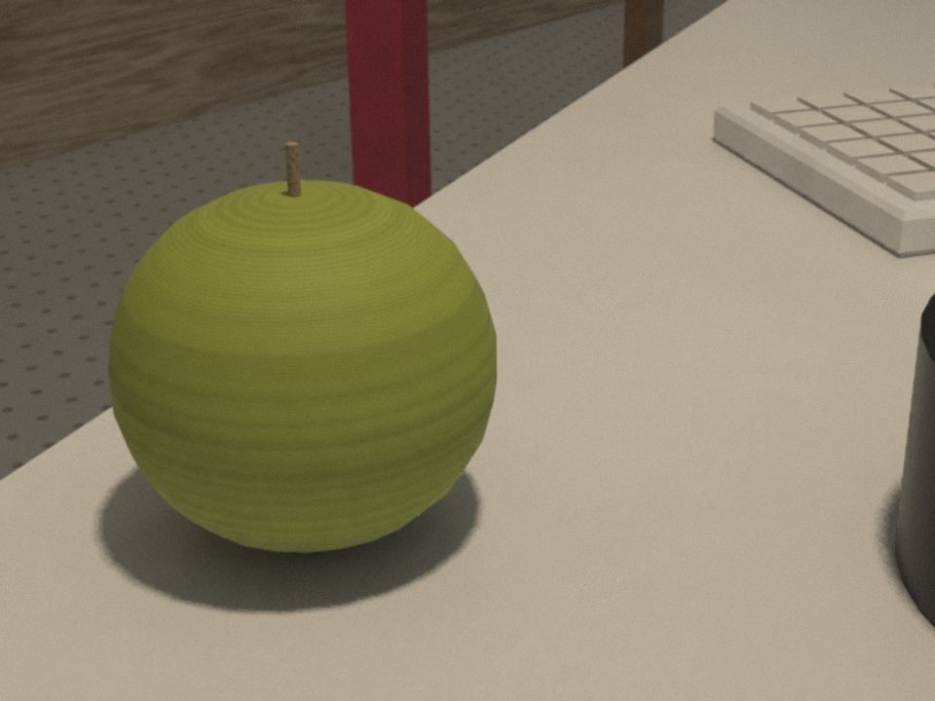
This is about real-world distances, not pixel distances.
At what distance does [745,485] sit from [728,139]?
0.250 m

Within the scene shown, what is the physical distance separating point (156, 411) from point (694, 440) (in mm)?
131

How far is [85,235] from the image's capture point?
2.699 meters

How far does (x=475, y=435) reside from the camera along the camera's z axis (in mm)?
295

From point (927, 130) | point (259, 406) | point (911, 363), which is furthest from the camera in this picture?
point (927, 130)

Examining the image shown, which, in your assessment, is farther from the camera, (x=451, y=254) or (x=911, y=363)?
(x=911, y=363)

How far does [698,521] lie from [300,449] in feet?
0.303

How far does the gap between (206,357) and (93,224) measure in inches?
101.20

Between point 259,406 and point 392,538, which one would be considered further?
point 392,538

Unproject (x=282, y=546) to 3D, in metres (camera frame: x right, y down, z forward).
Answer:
(-0.035, 0.038, 0.291)

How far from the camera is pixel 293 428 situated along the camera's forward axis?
0.881 feet

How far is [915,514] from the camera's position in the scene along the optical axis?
0.286 metres

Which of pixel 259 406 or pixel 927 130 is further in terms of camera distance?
pixel 927 130

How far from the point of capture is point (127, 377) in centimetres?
28.3

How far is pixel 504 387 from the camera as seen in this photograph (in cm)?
37.7

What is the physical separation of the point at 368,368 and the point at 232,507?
0.038 m

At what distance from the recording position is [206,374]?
27.0 cm

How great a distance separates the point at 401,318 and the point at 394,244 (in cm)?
1.6

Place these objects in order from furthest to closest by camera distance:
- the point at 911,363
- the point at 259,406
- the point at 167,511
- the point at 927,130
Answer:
the point at 927,130 > the point at 911,363 > the point at 167,511 > the point at 259,406

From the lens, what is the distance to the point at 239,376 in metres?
0.268

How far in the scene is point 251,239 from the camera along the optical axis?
0.277 m

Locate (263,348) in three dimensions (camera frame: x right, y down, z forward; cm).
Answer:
(-3.6, 0.0, 26.8)

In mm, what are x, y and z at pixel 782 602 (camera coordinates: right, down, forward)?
(60, 48, 289)
